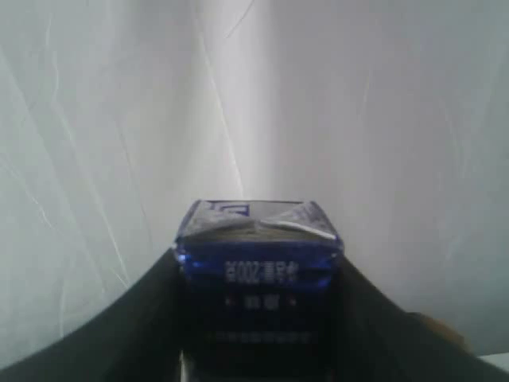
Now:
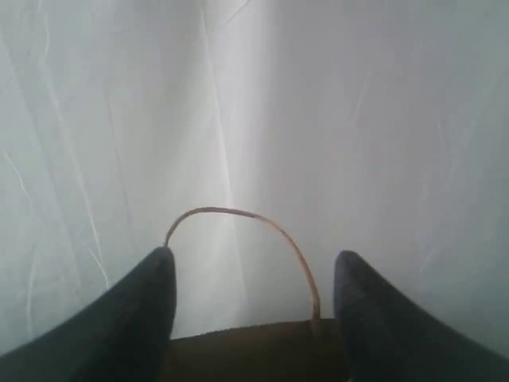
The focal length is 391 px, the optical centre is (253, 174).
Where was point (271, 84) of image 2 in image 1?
[274, 93]
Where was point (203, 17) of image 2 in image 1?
[201, 36]
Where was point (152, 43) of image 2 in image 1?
[155, 67]
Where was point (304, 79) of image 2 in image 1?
[306, 85]
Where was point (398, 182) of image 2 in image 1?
[411, 177]
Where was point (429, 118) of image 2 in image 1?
[436, 110]
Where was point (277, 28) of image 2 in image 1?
[274, 38]
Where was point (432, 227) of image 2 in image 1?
[451, 218]
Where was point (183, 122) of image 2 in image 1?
[192, 140]
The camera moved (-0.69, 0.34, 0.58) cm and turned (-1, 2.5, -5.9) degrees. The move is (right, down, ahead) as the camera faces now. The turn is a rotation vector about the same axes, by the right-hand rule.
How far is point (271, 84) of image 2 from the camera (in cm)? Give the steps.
Same point in image 1: (274, 93)
Lens distortion: small
With the camera's turn undone = (274, 93) rotated by (1, -2.5, 5.9) degrees = (266, 88)
Shift in x = 266 - 271 = -5 px, too small to triangulate
Estimated depth ≈ 48.8 cm
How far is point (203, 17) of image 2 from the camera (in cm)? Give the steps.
Same point in image 1: (201, 36)
Lens distortion: small
With the camera's turn undone = (201, 36) rotated by (1, -2.5, 5.9) degrees = (198, 22)
Shift in x = 198 - 203 = -5 px, too small to triangulate
Estimated depth ≈ 47.9 cm
